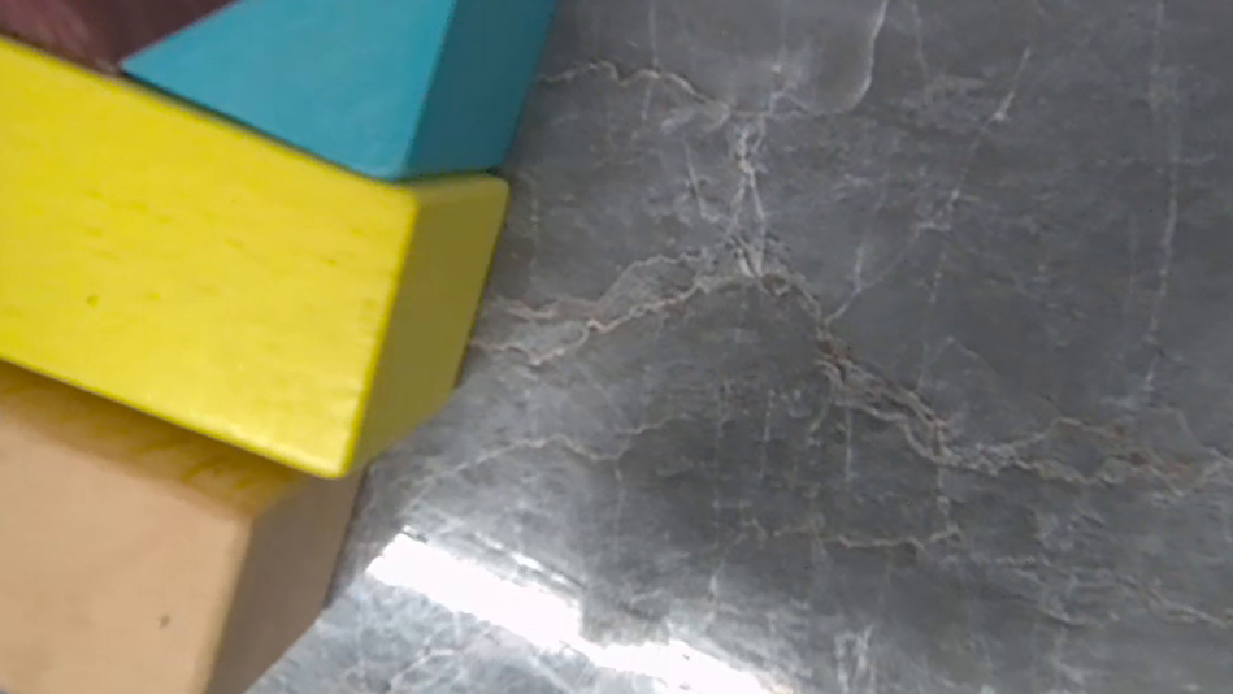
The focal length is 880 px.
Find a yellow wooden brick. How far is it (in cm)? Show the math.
Position in the image: (24, 205)
Edge pixels: (82, 386), (169, 99)
Span in the image = sqrt((169 - 82)^2 + (386 - 99)^2) = 300 px
Physical span ≈ 2.9 cm
Distance = focal length * physical span / span in the image = 880 * 2.9 / 300 = 8.5 cm
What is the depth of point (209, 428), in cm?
8.9
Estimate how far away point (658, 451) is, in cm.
11.8
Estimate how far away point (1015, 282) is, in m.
0.113
